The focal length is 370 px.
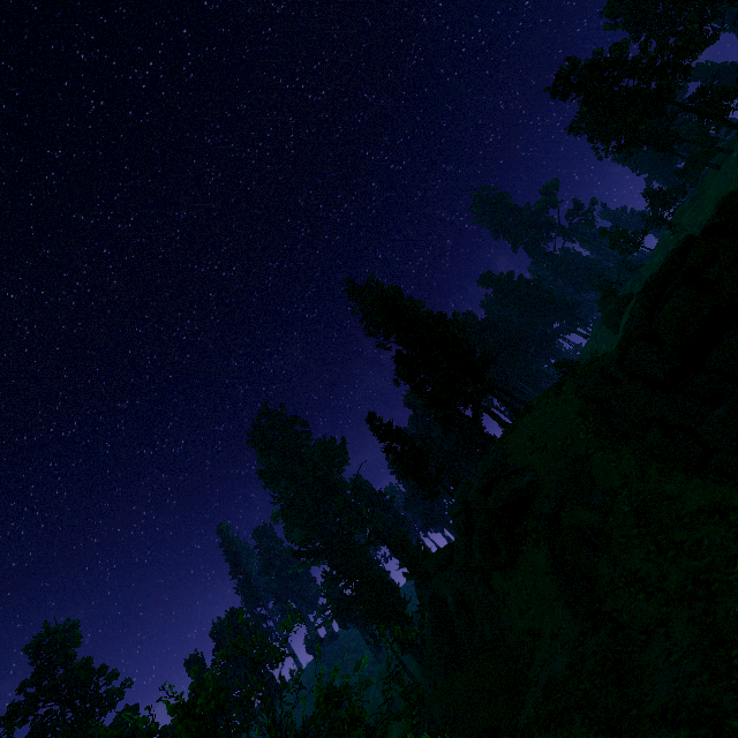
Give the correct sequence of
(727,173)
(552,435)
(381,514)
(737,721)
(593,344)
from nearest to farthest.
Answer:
(737,721) < (552,435) < (727,173) < (381,514) < (593,344)

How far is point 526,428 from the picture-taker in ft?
72.3

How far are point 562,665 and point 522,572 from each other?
4.89 m

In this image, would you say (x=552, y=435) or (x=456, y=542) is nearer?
(x=552, y=435)

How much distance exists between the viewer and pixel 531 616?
19094mm

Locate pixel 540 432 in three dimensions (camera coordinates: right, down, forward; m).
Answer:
(9.43, 3.53, 20.33)

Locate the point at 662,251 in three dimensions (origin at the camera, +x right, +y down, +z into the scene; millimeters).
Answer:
(46128, -18397, 58000)

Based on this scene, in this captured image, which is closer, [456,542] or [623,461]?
[623,461]

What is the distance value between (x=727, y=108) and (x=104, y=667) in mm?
122189

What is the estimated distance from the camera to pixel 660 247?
6012 centimetres

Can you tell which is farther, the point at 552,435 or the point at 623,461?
the point at 552,435

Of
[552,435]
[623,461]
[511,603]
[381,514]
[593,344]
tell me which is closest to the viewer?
[623,461]

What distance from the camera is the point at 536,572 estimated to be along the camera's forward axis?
61.6 ft

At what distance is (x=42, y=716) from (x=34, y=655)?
1054cm

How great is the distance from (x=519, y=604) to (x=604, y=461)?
33.7 ft

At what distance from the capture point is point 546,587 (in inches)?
706

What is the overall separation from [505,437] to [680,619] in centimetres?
1383

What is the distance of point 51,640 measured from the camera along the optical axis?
234 feet

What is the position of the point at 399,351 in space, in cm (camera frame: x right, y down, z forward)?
(364, -213, 4394)

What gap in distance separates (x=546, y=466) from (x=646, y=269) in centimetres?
6042

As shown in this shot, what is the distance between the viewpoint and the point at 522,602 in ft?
66.2

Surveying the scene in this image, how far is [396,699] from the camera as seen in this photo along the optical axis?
67.8m

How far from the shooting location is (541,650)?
1730cm
